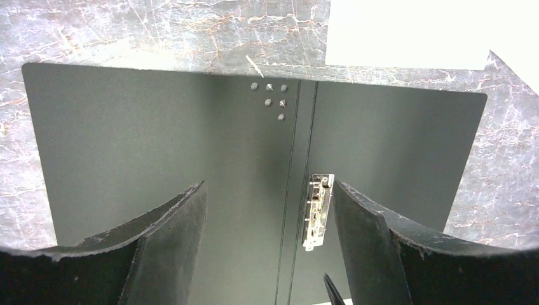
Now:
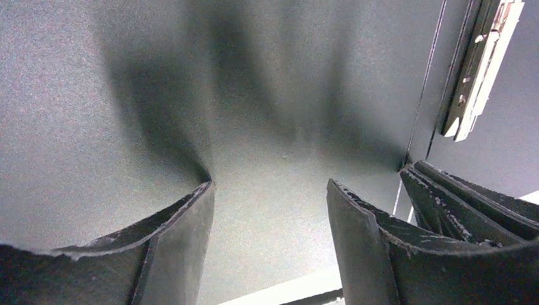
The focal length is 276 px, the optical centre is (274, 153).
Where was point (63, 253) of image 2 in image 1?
on the gripper
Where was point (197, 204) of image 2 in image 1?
on the gripper
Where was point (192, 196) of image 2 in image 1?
on the gripper
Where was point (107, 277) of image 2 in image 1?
on the gripper
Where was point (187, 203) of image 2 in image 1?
on the gripper
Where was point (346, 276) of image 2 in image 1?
on the gripper
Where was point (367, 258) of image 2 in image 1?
on the gripper
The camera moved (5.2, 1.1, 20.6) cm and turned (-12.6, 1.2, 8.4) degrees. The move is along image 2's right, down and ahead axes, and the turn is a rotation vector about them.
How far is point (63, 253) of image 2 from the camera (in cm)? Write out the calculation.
Match in image 1: it moves with the camera, so can't triangulate
Depth by eye ≈ 4.2 cm
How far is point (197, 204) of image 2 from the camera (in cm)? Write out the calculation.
Match in image 1: it moves with the camera, so can't triangulate
Depth by eye ≈ 11.4 cm
